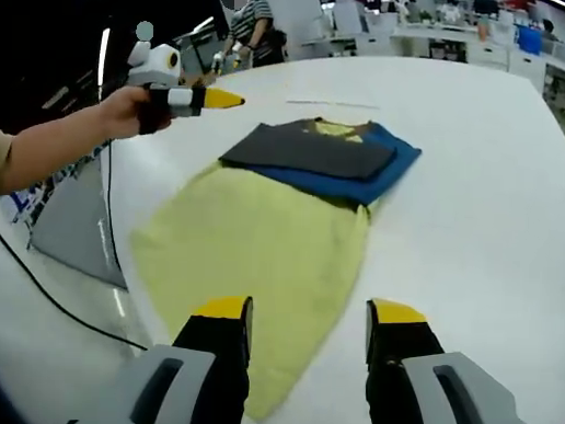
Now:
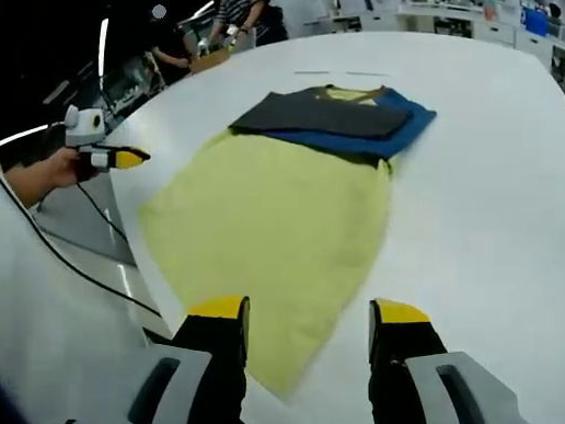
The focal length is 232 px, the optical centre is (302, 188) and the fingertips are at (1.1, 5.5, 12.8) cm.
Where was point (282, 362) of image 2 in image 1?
[261, 394]
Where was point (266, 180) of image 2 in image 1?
[250, 219]
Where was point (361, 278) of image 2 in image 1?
[333, 325]
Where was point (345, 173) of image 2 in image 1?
[325, 217]
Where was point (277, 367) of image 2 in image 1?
[257, 397]
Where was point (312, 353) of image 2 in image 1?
[288, 388]
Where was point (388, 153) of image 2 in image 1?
[367, 199]
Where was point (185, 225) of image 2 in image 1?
[173, 258]
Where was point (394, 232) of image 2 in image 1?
[369, 277]
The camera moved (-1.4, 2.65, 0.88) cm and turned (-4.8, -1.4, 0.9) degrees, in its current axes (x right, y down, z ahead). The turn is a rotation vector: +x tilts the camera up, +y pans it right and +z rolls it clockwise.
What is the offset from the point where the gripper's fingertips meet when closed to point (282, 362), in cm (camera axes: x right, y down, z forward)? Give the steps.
In image 1: (261, 394)
Lens distortion: too large to triangulate
Estimated depth: about 13.5 cm
Right of the camera: about -1.5 cm
Down from the camera: about 12.8 cm
From the fingertips = (right, down, depth) - fingertips = (-1.5, 12.8, 13.5) - (1.1, 5.5, 12.8) = (-2.6, 7.3, 0.7) cm
Is that point where the fingertips would close? no
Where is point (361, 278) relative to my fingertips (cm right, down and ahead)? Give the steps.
In image 1: (333, 325)
Lens distortion: noticeable, but triangulation still works here
Corrected for the turn = (333, 325) rotated by (4.8, 1.4, -0.9) degrees = (339, 300)
Parallax in x = 339 - 361 = -22 px
Pixels from centre = 339 - 302 = 37 px
Depth = (focal length * move right - pixels from centre * move ahead) / parallax = (232 * (-1.4) - 37 * 0.88) / (-22) = (-324.8 - 32.56) / (-22) = -357.36 / (-22) = 16.2 cm
Right of the camera: about 4.5 cm
Down from the camera: about 6.9 cm
From the fingertips = (right, down, depth) - fingertips = (4.5, 6.9, 16.2) - (1.1, 5.5, 12.8) = (3.4, 1.4, 3.4) cm
Is that point where the fingertips would close? no
